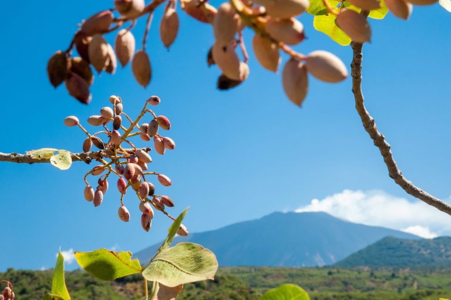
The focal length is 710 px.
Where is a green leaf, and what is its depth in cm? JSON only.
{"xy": [182, 265], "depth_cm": 71.3}
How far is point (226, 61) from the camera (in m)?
0.578
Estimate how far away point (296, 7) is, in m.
0.553
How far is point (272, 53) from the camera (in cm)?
56.7
